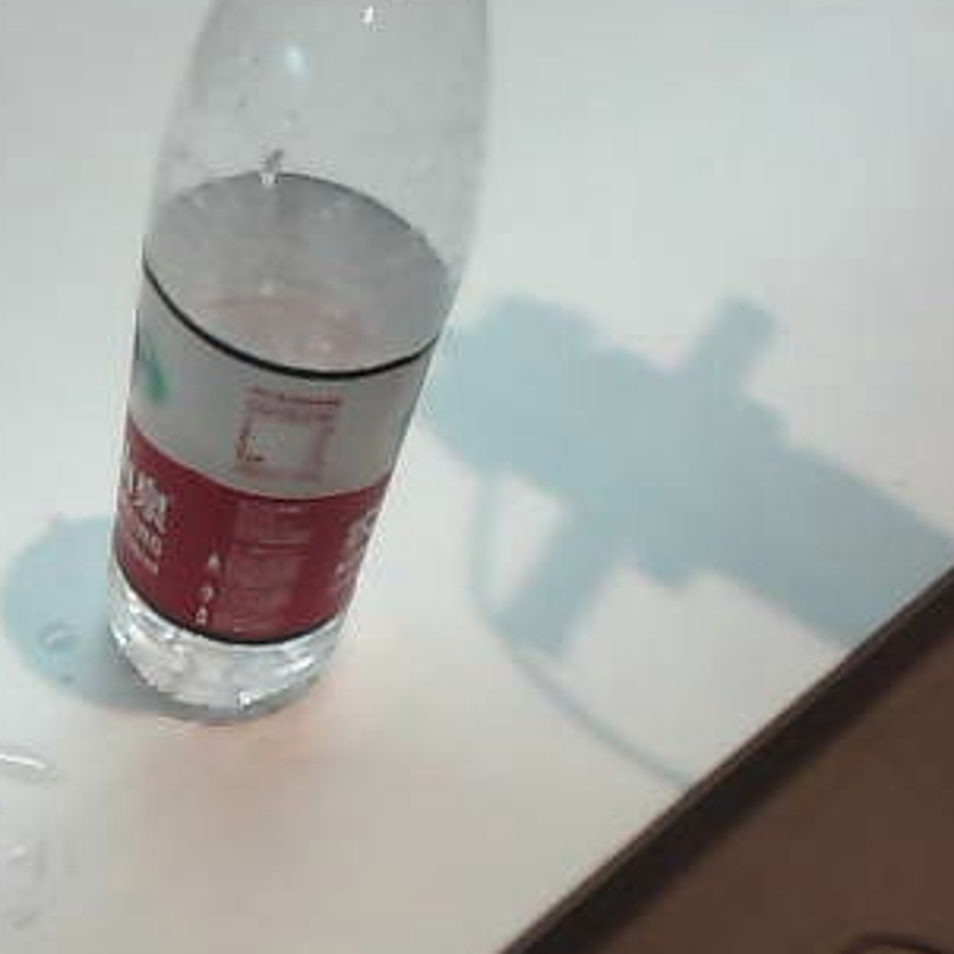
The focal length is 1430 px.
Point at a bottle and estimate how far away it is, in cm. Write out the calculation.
Pixel: (311, 213)
Opposite edges: (148, 272), (445, 311)
Apparent size = sqrt((445 - 148)**2 + (311 - 272)**2) = 300 px
Actual size ~ 5.9 cm
Depth = focal length * actual size / apparent size = 1430 * 5.9 / 300 = 28.1 cm
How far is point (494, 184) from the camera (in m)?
0.556
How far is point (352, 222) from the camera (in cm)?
26.9
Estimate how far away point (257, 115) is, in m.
0.258
